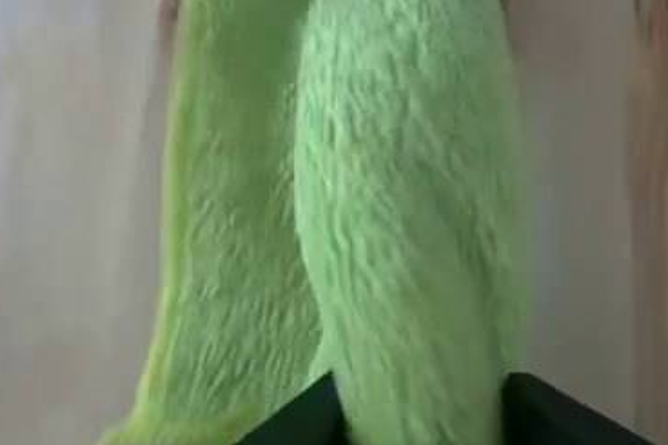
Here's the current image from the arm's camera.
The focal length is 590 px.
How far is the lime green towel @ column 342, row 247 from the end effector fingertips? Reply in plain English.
approx 3.5 cm
